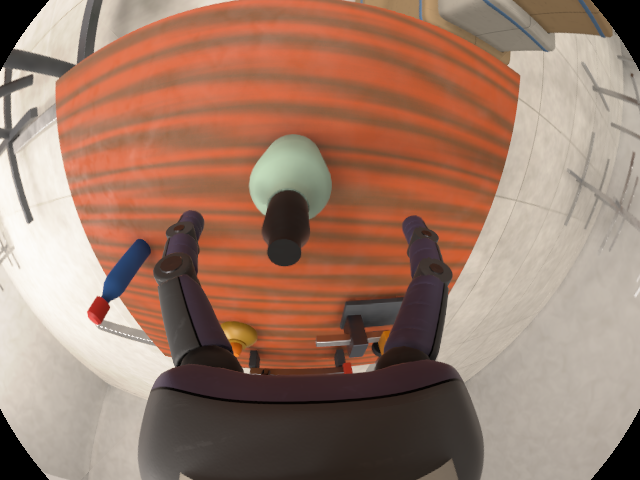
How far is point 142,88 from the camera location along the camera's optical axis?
16.1 cm

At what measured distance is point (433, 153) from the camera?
250 mm

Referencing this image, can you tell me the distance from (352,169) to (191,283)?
0.757 feet

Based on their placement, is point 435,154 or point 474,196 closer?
point 435,154

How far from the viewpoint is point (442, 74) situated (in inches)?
7.41

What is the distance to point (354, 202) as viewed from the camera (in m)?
0.284

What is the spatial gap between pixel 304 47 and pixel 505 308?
334.8cm

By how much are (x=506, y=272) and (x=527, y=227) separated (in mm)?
532

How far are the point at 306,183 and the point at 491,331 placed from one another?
379.4 cm

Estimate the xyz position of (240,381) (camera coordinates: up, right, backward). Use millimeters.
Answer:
(-32, -18, -39)

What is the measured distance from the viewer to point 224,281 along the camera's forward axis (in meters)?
0.343

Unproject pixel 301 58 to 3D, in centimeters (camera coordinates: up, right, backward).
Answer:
(19.7, -2.0, -17.8)

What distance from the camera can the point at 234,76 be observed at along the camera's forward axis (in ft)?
0.594

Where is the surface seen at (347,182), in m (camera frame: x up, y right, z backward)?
(0.073, 0.035, -0.267)

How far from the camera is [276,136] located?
228 millimetres

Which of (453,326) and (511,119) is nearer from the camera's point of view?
(511,119)

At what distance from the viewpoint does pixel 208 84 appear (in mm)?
181

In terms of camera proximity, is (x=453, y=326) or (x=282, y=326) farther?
(x=453, y=326)

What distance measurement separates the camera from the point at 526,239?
140.1 centimetres

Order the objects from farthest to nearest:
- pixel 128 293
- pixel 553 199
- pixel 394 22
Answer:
pixel 553 199 > pixel 128 293 > pixel 394 22

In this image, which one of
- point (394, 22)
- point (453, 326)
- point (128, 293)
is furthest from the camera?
point (453, 326)

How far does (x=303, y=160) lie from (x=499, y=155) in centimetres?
32.9

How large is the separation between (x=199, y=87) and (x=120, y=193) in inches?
8.10
